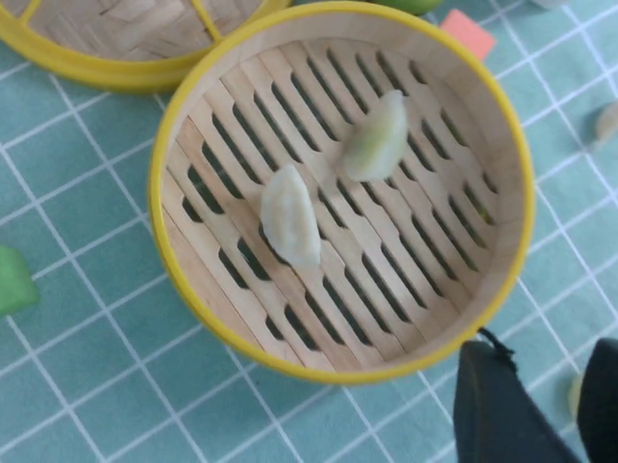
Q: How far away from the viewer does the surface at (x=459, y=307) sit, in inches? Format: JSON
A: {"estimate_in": 14.4}
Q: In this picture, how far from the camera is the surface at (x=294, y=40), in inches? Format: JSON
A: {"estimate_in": 14.2}
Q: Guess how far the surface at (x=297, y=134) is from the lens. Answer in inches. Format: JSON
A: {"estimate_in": 14.3}
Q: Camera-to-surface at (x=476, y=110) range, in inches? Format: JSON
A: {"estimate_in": 14.4}
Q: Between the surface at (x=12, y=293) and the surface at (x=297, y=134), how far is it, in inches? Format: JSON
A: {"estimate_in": 7.3}
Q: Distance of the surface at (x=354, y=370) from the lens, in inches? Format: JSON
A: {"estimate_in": 13.9}
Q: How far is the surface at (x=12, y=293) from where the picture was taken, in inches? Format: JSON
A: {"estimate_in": 12.6}
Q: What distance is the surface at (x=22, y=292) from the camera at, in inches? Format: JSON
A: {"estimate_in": 12.7}
